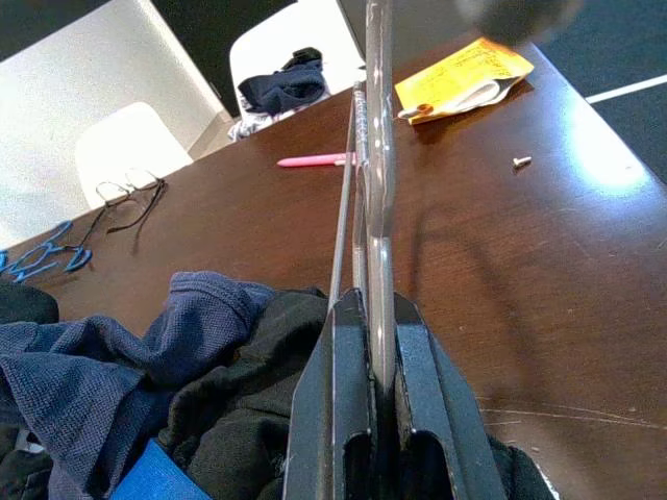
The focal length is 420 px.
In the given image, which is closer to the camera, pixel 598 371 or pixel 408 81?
pixel 598 371

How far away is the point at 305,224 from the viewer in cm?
40.6

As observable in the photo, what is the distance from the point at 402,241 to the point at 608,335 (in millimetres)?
154

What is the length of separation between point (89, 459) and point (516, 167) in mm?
329

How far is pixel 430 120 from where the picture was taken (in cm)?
42.6

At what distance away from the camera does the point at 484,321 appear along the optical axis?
0.794ft

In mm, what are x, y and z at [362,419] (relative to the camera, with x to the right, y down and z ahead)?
(4, 28, 66)

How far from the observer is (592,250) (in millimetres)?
241

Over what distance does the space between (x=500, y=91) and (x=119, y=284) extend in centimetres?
50.4

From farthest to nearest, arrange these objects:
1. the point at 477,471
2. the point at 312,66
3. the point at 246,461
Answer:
the point at 312,66 > the point at 246,461 > the point at 477,471

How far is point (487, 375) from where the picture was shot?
21.8 centimetres

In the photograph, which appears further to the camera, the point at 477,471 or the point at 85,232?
the point at 85,232

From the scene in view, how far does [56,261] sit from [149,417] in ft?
2.206

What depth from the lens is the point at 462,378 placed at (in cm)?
7.4

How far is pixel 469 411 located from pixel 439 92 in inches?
17.65

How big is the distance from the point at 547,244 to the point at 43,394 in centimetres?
28.0

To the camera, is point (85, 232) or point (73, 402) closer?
point (73, 402)

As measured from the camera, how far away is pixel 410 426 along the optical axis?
65 millimetres

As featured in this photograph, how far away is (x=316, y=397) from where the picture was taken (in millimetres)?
70

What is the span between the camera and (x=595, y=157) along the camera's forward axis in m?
0.292

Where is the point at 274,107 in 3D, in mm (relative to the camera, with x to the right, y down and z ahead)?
(-134, -305, 914)

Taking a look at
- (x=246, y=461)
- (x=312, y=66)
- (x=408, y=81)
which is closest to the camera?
(x=246, y=461)

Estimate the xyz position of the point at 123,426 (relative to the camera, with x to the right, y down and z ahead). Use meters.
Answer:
(-0.096, 0.083, 0.184)
